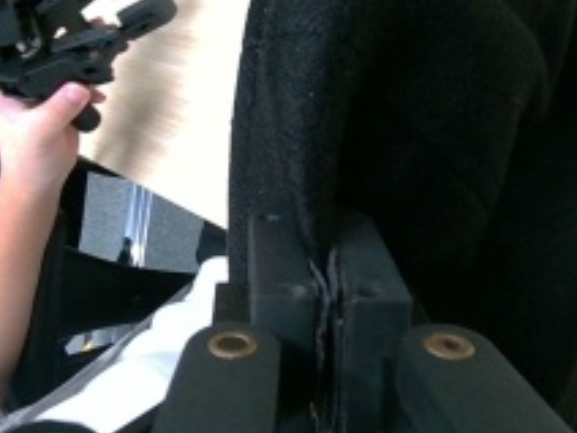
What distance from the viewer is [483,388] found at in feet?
0.215

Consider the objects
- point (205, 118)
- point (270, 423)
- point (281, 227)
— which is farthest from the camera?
point (205, 118)

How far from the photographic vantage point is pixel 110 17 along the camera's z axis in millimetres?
503

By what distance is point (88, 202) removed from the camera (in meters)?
1.635

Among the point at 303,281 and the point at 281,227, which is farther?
the point at 281,227

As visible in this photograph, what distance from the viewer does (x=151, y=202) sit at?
1447 millimetres

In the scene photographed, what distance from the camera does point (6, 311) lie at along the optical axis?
0.498m

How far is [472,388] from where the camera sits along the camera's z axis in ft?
0.215

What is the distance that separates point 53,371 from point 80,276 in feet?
0.306

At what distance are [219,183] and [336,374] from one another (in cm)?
37.2

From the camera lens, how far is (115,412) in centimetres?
39.4

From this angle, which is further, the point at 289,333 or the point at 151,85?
the point at 151,85

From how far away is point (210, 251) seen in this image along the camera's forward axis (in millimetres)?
569

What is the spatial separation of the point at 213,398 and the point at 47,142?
0.398 metres

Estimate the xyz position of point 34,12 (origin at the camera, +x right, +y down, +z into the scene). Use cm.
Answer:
(-17.9, -14.3, 40.3)

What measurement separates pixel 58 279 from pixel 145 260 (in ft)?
3.186

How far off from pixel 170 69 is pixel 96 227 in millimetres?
1229

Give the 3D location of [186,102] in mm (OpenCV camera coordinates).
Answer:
(-82, -91, 467)

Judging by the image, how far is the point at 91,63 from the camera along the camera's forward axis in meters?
0.384

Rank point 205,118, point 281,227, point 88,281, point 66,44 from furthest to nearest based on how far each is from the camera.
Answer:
point 88,281, point 205,118, point 66,44, point 281,227

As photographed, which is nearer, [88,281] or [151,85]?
[151,85]

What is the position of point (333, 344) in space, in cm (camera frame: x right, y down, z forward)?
(0.6, 1.8, 8.5)

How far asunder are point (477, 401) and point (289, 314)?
0.089 feet
